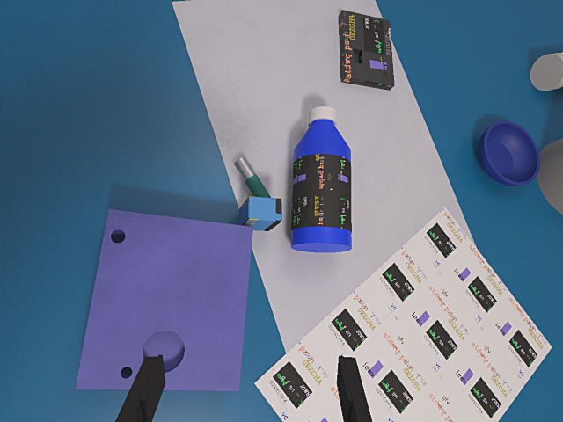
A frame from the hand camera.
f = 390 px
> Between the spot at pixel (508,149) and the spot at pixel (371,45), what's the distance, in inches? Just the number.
9
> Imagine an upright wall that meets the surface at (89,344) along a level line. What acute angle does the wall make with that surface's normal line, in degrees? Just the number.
0
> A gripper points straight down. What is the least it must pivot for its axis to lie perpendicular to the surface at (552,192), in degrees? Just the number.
89
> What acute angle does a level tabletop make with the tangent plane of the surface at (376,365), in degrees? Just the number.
0
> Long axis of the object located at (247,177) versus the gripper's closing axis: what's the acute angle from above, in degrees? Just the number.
56
